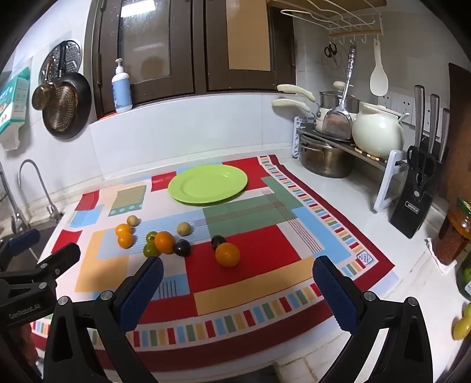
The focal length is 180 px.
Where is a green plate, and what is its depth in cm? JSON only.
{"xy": [206, 184], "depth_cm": 49.6}
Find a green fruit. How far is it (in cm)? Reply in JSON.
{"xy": [149, 238], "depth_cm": 29.8}
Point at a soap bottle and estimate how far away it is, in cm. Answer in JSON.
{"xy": [120, 81], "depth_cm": 36.1}
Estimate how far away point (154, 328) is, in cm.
18.1
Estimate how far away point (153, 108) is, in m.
0.446
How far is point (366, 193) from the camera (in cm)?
44.4
